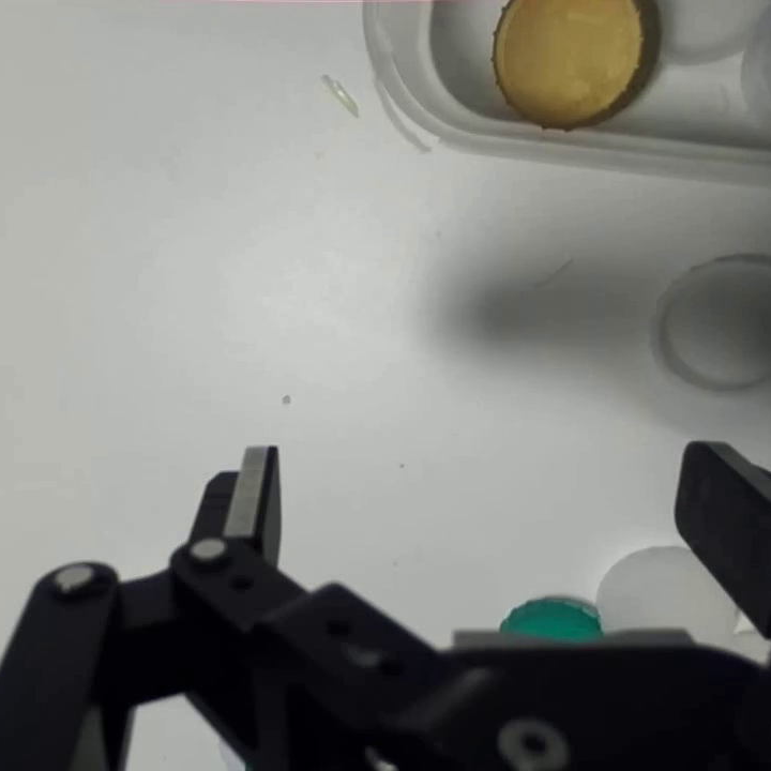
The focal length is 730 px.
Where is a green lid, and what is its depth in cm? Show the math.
Location: (549, 617)
Edge pixels: (504, 620), (598, 620)
Apparent size = 598 - 504 = 94 px
Actual size ≈ 3.0 cm
Distance from the camera = focal length * actual size / apparent size = 730 * 3.0 / 94 = 23.3 cm
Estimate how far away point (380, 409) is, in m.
0.242
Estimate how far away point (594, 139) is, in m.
0.196
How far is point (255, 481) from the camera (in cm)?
13.9
